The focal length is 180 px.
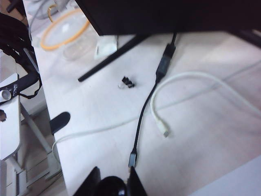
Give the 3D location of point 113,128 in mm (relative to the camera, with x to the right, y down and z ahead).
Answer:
(-36, 59, 356)

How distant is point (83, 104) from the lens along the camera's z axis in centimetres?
42.4

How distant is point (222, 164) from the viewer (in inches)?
10.03

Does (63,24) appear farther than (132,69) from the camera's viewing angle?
Yes

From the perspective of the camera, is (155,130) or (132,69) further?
(132,69)

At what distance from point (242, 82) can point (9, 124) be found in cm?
123.0

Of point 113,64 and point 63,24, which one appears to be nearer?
point 113,64

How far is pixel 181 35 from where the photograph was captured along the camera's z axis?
0.425 metres

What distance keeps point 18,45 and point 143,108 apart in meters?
1.290

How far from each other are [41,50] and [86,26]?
281 mm

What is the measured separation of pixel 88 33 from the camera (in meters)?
0.582

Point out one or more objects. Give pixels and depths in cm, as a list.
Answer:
- rounded black cap (111, 186): 8.0 cm

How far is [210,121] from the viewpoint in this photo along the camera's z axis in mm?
293

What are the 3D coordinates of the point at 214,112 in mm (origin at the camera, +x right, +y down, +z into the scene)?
(131, 24, 299)

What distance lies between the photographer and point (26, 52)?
1029mm

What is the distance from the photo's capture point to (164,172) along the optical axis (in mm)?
277

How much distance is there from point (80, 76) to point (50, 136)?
1.180 meters

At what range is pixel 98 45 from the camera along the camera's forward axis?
1.703ft
